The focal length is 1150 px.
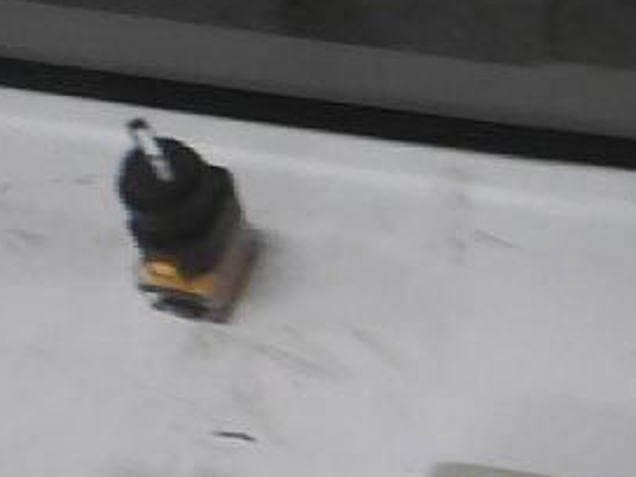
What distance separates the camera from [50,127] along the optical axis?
1.557 ft

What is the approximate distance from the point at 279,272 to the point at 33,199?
0.337 ft

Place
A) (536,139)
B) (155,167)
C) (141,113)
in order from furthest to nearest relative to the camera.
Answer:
(141,113) → (536,139) → (155,167)

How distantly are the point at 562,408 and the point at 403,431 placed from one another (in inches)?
2.09

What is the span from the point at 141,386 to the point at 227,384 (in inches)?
1.17

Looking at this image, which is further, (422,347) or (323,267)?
(323,267)

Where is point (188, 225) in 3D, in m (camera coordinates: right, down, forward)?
(-0.041, -0.004, 0.375)

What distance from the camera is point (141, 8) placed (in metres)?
0.420

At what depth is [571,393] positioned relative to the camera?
1.224 ft

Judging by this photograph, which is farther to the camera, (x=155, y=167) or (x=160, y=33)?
(x=160, y=33)

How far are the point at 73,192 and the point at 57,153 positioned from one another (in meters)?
0.022

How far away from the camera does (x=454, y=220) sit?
42.2 centimetres

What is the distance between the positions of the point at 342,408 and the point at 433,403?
0.100 feet

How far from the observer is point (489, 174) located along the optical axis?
432 mm

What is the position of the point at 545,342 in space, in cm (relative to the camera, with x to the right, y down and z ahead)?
(7.8, 3.5, 38.6)

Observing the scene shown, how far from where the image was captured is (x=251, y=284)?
16.42 inches

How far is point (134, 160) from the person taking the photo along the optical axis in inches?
14.51

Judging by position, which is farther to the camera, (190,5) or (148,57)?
(148,57)

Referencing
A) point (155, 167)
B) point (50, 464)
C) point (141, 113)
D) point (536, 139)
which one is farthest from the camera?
point (141, 113)

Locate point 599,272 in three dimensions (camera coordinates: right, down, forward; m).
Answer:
(0.099, 0.012, 0.400)

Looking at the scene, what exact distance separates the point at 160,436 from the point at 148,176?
0.087 metres

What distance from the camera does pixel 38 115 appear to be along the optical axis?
479 millimetres

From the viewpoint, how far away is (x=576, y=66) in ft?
1.308
